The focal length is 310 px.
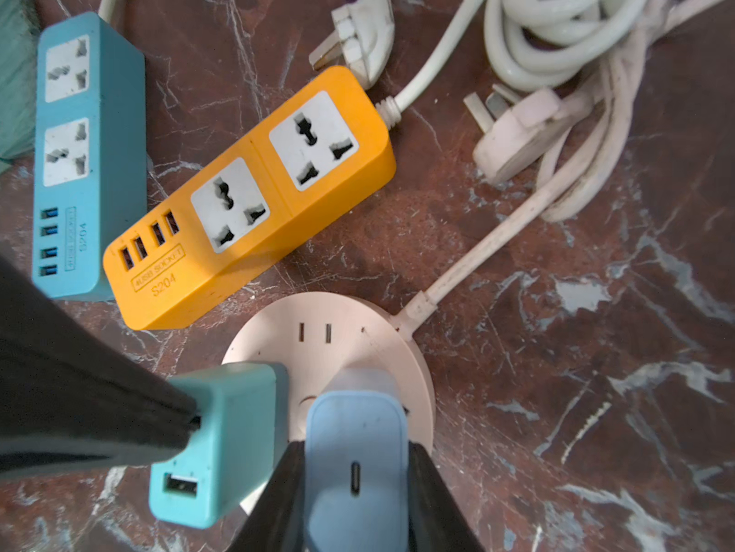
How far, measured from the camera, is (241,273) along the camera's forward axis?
0.160 metres

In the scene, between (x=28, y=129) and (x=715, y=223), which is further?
(x=28, y=129)

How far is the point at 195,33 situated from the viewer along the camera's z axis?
20.0cm

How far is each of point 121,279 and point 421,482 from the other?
0.555 ft

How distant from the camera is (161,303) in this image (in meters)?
0.150

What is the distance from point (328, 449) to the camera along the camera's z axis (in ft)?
0.270

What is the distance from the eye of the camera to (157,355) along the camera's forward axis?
0.599 feet

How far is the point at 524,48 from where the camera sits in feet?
0.439

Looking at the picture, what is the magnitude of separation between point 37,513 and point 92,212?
18.8 centimetres

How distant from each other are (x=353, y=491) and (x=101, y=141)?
0.693 ft

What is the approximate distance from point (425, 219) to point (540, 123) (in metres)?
0.060

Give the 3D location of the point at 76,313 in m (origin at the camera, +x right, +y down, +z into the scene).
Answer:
(-0.194, 0.024, 0.197)

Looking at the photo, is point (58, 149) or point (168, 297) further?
point (58, 149)

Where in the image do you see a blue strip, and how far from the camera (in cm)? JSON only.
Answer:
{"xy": [85, 158], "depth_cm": 17.0}

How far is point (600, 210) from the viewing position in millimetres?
147

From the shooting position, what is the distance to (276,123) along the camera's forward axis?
148 mm

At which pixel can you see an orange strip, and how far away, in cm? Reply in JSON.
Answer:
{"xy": [256, 200], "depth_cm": 14.6}

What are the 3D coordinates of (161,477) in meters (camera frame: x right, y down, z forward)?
(-0.064, 0.058, 0.093)

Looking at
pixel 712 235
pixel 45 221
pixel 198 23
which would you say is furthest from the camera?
pixel 198 23
